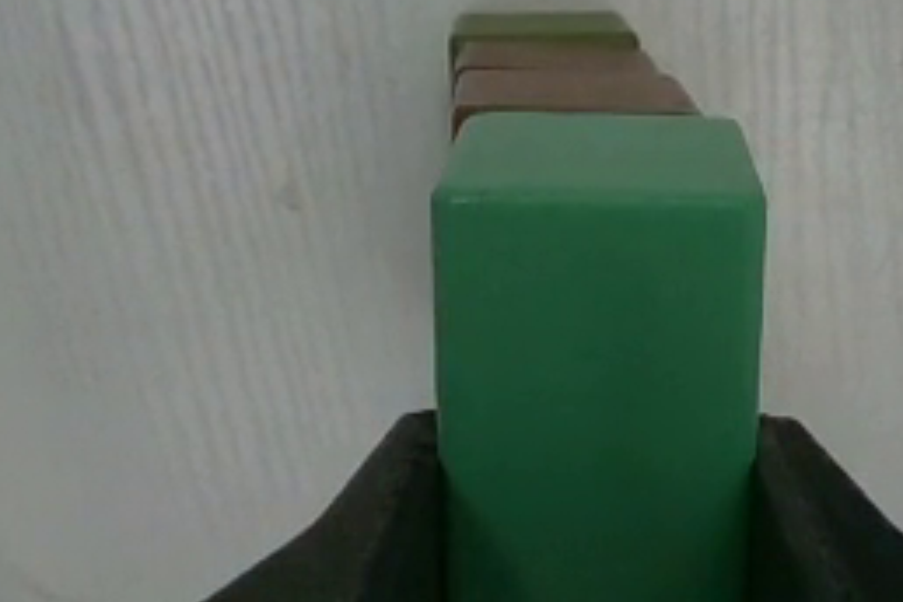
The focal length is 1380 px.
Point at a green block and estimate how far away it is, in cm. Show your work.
Pixel: (596, 439)
Endpoints: (439, 428), (754, 428)
Apparent size = 754 − 439 = 315 px
Actual size ≈ 2.8 cm
Distance = focal length × actual size ÷ apparent size = 1380 × 2.8 ÷ 315 = 12.3 cm
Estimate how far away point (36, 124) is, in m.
0.237
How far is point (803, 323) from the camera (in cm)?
26.1
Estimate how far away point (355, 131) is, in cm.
24.3
